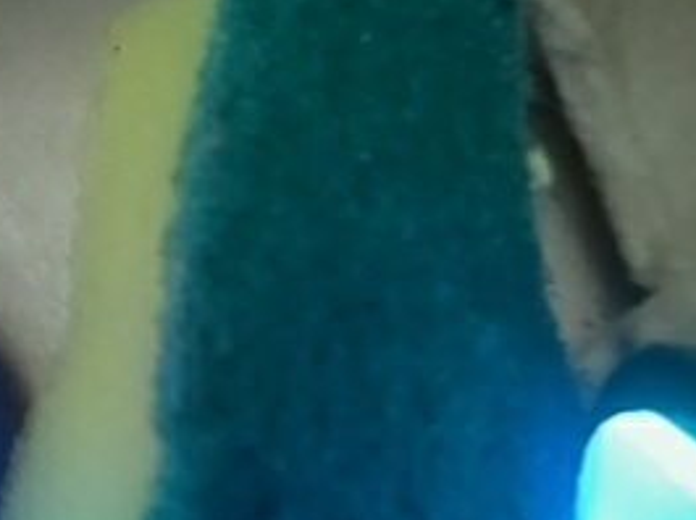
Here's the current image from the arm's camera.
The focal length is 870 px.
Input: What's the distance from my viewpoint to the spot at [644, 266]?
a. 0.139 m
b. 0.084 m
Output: b
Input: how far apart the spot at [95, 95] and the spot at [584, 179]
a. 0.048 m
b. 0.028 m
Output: a
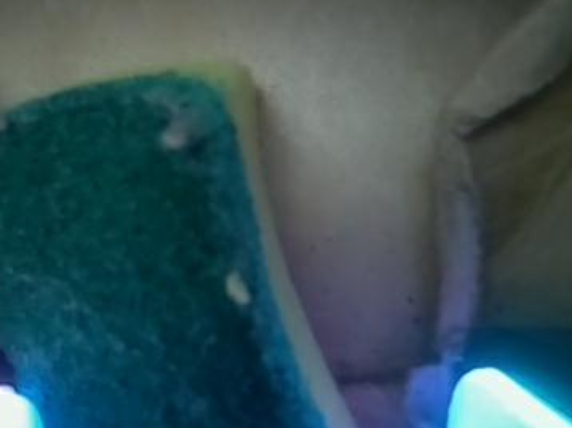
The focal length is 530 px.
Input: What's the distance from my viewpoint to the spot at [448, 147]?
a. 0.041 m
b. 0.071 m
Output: b
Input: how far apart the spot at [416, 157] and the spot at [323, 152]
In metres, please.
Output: 0.012 m
